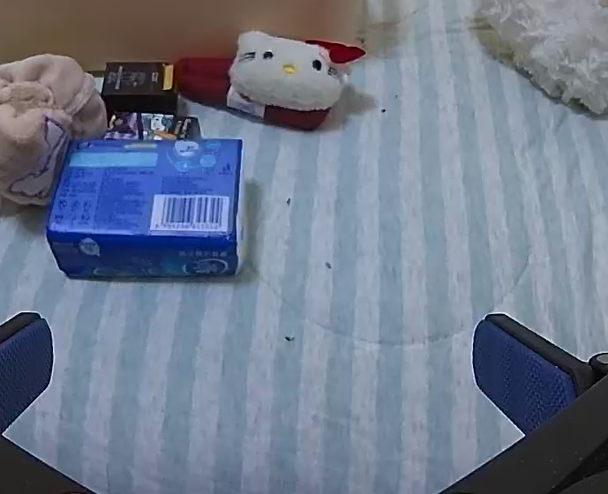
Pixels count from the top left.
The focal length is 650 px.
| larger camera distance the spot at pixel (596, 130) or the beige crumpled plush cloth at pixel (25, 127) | the spot at pixel (596, 130) |
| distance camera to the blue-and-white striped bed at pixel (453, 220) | 36.6 cm |
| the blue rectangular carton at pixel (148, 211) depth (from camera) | 31.4 cm |
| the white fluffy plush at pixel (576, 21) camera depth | 39.5 cm |
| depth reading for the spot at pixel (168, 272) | 32.7 cm |
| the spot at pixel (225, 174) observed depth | 33.0 cm |
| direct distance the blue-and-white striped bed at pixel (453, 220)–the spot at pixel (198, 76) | 18.3 cm |
